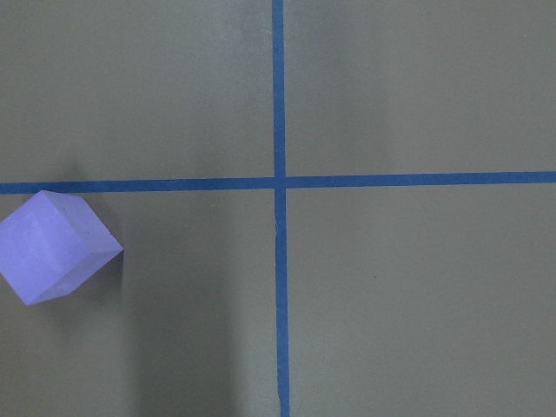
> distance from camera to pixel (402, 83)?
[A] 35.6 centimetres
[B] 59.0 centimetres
A
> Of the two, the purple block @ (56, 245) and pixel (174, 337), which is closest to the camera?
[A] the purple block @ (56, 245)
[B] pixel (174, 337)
A
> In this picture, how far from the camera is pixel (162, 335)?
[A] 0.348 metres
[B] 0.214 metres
A
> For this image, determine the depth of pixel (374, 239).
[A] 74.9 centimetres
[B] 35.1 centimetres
B
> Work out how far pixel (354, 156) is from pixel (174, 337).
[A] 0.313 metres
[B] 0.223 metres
B
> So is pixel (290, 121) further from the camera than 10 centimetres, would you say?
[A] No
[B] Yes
B
